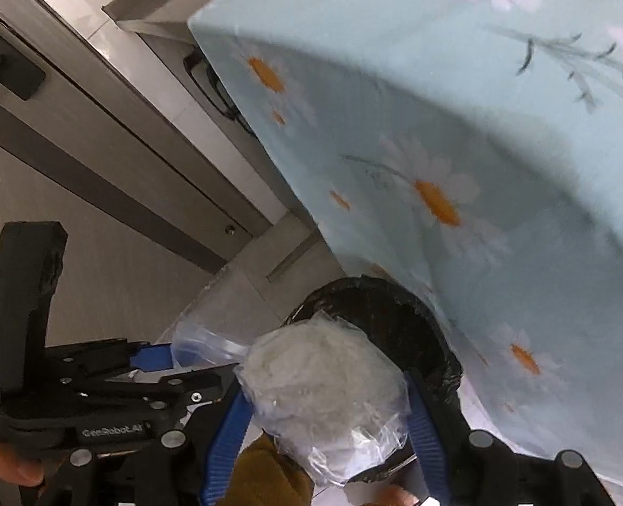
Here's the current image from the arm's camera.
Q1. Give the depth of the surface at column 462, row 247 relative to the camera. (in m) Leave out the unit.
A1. 0.121

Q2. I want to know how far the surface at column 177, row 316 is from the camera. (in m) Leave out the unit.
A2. 1.164

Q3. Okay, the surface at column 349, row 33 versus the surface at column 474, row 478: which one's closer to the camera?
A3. surface at column 474, row 478

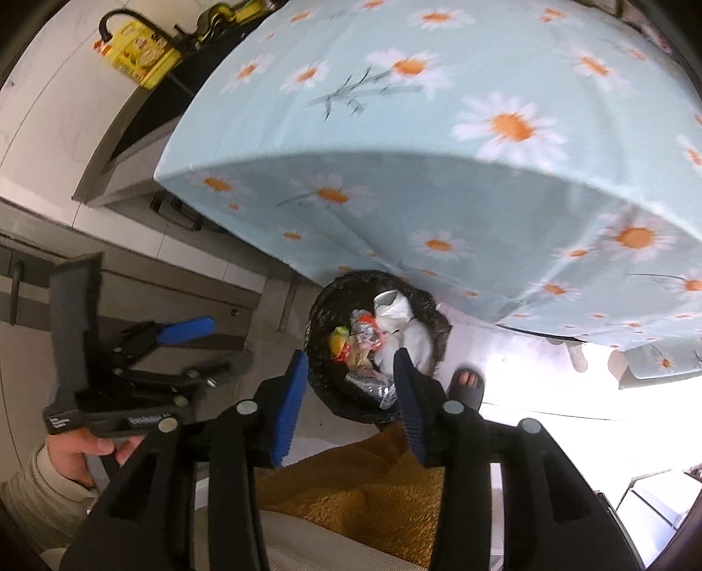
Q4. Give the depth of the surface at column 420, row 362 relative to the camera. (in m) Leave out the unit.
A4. 0.432

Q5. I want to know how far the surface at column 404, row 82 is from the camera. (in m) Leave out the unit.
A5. 0.115

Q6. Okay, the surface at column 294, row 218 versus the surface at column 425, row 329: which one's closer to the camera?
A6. surface at column 294, row 218

